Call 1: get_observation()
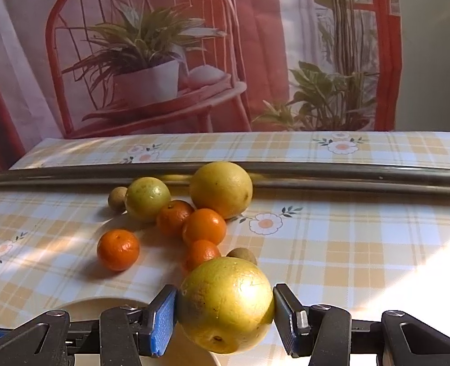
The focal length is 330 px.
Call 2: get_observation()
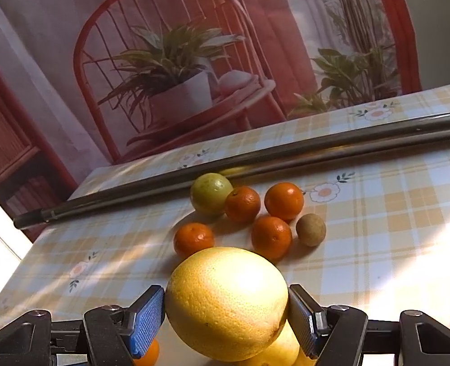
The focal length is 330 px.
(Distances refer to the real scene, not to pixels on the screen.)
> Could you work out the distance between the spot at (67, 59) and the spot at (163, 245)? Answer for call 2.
50.3 centimetres
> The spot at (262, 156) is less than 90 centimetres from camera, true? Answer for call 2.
yes
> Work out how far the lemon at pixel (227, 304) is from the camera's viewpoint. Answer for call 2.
11.8 centimetres
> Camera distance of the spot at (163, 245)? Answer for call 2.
37.1 centimetres
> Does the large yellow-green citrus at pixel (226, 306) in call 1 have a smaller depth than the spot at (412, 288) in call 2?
yes
